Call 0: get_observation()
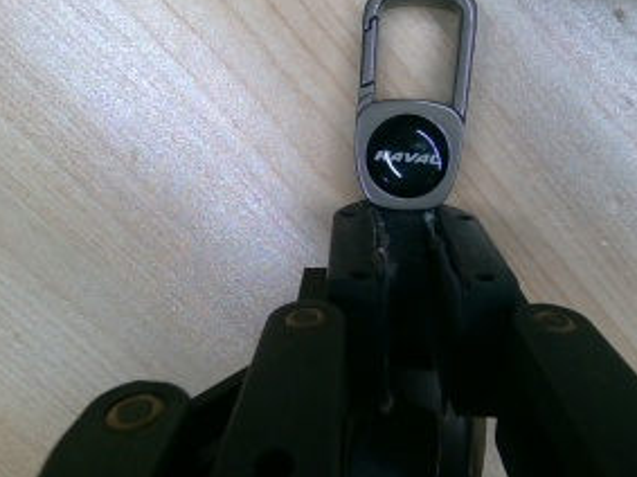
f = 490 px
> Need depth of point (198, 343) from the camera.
11.8 cm.
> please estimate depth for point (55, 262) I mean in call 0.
11.6 cm.
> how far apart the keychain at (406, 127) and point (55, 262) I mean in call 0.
8.6 cm.
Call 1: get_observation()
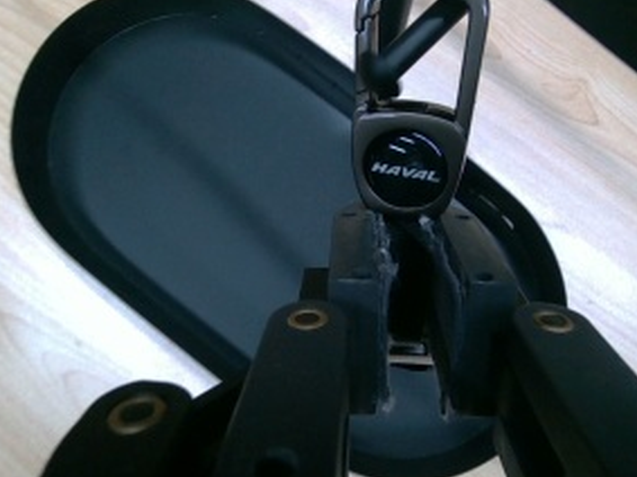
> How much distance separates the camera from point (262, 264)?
26.0 cm.
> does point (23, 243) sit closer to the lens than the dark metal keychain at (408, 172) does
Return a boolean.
False
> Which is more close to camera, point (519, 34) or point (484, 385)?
Point (484, 385).
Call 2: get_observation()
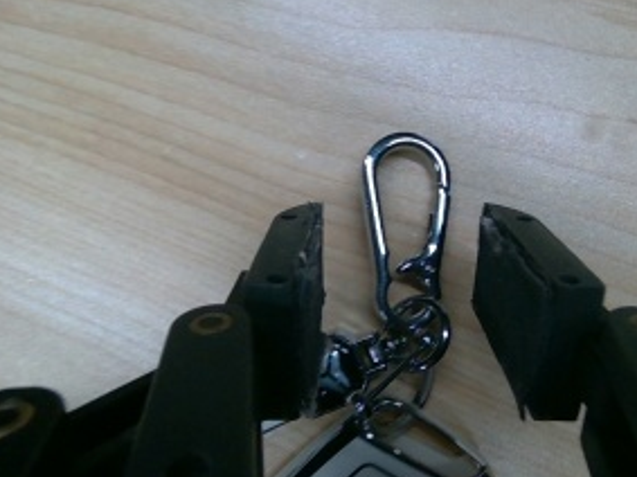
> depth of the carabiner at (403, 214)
11.7 cm.
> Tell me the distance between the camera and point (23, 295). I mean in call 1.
26.6 cm.
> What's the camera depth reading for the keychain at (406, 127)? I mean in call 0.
7.8 cm.
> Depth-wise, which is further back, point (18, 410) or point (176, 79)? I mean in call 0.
Point (18, 410).
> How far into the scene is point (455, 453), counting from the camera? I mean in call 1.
24.4 cm.
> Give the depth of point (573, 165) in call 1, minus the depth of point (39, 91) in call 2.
13.5 cm.
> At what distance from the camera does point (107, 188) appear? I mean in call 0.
11.0 cm.
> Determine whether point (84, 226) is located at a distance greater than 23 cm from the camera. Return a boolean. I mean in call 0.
False
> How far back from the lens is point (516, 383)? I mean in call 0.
6.9 cm.
